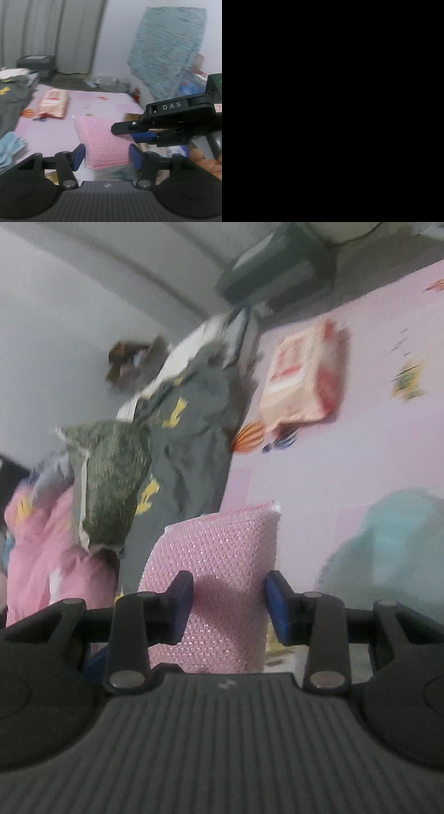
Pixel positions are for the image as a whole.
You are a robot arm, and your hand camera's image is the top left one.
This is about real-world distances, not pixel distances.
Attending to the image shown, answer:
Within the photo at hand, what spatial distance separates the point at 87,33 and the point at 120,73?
0.973 m

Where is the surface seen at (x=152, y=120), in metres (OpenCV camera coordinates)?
(0.045, 0.010, 0.134)

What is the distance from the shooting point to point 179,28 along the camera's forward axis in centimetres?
103.7

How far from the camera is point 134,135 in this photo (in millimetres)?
208

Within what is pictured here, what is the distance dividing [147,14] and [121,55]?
89.2cm

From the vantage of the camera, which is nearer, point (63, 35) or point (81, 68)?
point (63, 35)

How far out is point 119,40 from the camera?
195.4 centimetres

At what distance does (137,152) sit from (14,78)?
737 mm

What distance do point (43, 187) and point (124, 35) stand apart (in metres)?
2.297

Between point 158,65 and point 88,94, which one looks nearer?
point 88,94

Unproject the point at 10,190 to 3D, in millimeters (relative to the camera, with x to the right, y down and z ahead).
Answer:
(-50, 40, 39)

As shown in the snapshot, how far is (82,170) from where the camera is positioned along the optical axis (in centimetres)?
25.1

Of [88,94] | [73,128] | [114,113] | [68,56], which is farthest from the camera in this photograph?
[68,56]

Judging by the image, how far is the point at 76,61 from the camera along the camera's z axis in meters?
2.256

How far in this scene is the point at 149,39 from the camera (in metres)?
1.559

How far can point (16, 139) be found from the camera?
0.301 meters

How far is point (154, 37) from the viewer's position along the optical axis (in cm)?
145.3
